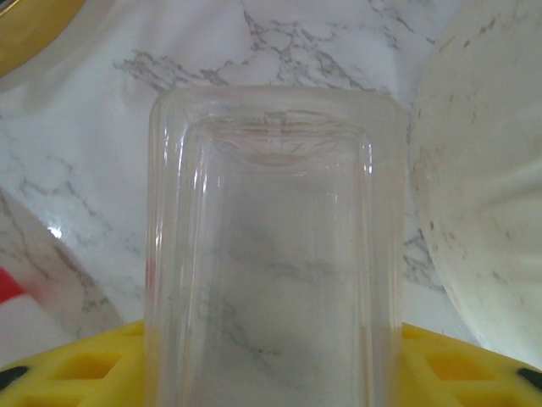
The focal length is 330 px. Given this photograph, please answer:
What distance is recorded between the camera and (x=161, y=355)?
81mm

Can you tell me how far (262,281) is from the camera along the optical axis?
4.84 inches

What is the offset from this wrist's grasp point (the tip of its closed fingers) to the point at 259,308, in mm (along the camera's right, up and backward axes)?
(-5, -1, -28)

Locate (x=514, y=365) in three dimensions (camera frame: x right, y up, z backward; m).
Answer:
(0.048, -0.031, -0.065)

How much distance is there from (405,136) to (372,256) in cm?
5.0

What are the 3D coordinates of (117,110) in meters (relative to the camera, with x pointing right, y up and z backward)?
(-0.060, 0.038, -0.130)

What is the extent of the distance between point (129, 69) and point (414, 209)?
0.126 metres

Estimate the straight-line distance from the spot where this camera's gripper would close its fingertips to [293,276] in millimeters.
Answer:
33

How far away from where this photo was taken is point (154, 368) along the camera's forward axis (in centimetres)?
7.7

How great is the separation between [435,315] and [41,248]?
0.147 meters

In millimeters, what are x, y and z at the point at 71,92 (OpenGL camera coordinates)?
(-79, 45, -130)

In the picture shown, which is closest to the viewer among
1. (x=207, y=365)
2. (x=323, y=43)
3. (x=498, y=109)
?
(x=498, y=109)

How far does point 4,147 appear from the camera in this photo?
125 mm

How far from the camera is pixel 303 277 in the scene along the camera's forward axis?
12.4 centimetres

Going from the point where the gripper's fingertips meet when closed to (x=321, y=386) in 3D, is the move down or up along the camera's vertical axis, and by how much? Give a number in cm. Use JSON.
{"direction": "down", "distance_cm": 2.8}

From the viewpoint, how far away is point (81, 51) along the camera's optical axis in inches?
5.24

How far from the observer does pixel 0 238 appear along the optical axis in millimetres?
120

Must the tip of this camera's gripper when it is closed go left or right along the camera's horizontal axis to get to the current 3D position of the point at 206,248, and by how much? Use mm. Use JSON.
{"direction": "left", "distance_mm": 25}

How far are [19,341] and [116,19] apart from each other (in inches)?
5.03

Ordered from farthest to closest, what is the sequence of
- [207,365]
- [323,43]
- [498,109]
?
[323,43] → [207,365] → [498,109]

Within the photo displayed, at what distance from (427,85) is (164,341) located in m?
0.126

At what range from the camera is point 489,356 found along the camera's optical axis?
68mm

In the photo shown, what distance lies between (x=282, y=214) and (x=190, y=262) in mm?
38

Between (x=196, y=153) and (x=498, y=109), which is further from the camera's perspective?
(x=196, y=153)

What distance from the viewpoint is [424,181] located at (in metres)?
0.113
